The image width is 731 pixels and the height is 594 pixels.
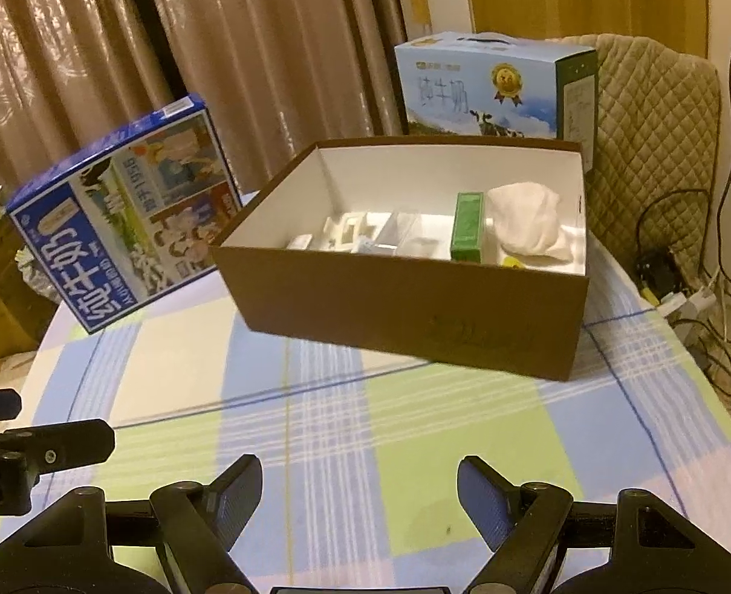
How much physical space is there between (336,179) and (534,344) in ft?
1.241

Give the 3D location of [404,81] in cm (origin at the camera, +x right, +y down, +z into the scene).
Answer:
(6.1, -34.2, 65.6)

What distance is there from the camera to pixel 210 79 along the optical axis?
1404mm

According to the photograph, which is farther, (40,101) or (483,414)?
(40,101)

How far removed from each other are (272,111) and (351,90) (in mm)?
289

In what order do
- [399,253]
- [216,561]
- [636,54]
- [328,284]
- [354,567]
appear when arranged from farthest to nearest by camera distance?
[636,54]
[399,253]
[328,284]
[354,567]
[216,561]

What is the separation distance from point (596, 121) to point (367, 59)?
1.007 m

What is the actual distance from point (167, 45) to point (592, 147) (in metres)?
1.426

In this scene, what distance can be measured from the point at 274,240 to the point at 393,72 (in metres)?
1.144

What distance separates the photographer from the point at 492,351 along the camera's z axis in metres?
0.376

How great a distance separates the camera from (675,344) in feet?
1.204

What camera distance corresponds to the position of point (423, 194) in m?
0.579

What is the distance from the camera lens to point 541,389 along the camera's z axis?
367 millimetres

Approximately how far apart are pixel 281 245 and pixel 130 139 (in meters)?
0.229

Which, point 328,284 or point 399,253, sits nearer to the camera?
point 328,284

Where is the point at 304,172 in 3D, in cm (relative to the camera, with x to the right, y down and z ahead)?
(-7.8, -16.3, 57.2)

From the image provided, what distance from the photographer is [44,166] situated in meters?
1.458

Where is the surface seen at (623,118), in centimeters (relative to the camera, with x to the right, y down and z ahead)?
(45.1, -33.1, 66.3)

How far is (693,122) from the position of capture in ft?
2.148

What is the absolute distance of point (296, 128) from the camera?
1568mm

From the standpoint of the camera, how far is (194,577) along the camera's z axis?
5.5 centimetres

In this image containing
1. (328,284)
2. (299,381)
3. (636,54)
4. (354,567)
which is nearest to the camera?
(354,567)
